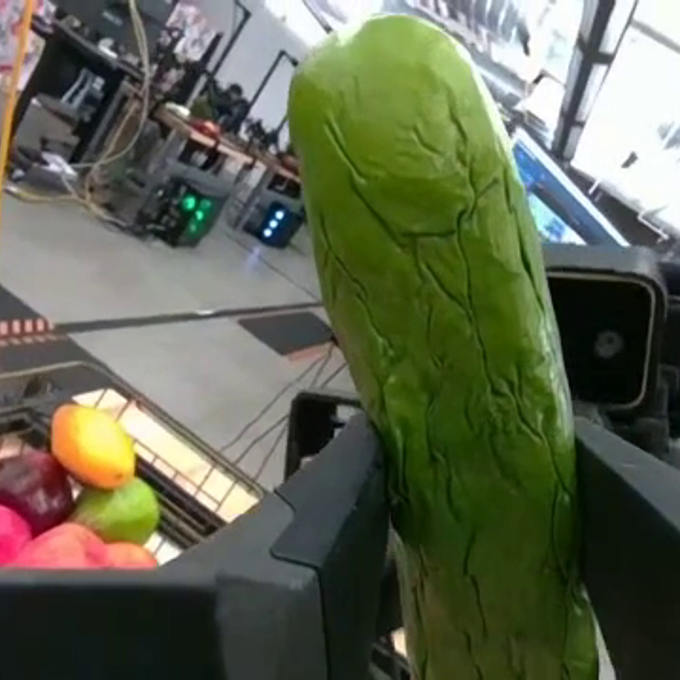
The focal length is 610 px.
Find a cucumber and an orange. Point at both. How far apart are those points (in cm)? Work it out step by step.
Cucumber: pixel (416, 201), depth ≈ 8.2 cm
Orange: pixel (89, 437), depth ≈ 50.0 cm
Difference in the image plane ≈ 28.3 cm
Depth difference = 50.0 − 8.2 = 41.8 cm
Straight-line distance = √(difference in the image plane² + depth difference²) = √(28.3² + 41.8²) = 50.5 cm
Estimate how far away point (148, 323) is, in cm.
320.0
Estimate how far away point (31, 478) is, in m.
0.471
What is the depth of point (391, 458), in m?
0.091
